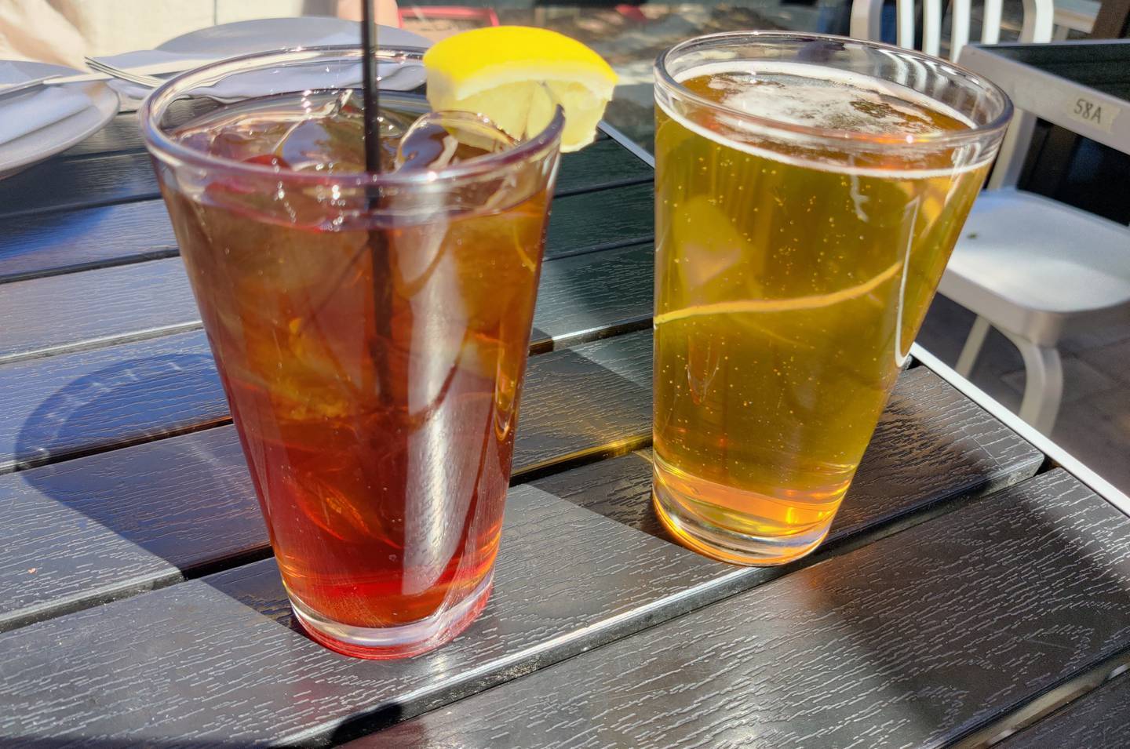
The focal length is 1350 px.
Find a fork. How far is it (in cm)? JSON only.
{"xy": [123, 74], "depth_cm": 60.8}
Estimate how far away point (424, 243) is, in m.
0.314
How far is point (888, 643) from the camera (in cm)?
39.3
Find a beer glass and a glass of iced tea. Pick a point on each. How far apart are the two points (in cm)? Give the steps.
Beer glass: at (793, 267), depth ≈ 36.6 cm
Glass of iced tea: at (362, 323), depth ≈ 32.1 cm
Difference in the image plane ≈ 11.1 cm
Depth difference = 36.6 − 32.1 = 4.5 cm
Total distance = √(difference in the image plane² + depth difference²) = √(11.1² + 4.5²) = 12.0 cm
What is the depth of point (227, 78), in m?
0.368
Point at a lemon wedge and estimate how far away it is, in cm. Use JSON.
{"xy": [521, 80], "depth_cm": 35.9}
